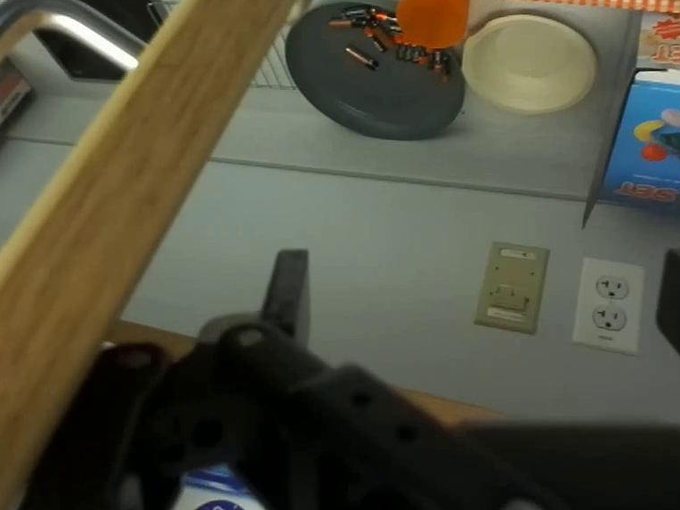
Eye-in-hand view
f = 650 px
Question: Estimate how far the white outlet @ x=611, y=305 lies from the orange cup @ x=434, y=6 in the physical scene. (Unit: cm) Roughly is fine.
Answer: roughly 40 cm

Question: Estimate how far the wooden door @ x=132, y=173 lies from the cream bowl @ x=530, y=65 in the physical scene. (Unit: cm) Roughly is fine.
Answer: roughly 78 cm

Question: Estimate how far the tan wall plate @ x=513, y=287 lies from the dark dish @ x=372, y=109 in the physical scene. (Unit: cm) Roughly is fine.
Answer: roughly 34 cm

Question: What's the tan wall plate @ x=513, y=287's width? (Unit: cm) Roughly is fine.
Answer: roughly 7 cm

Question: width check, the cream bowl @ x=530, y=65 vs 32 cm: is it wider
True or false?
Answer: false

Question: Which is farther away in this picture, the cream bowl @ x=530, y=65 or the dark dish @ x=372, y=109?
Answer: the dark dish

